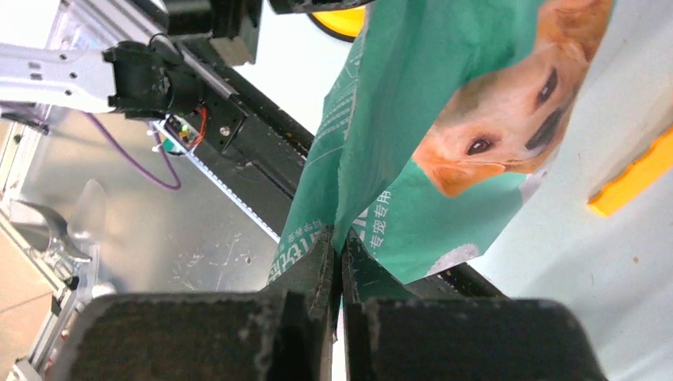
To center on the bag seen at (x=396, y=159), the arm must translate right.
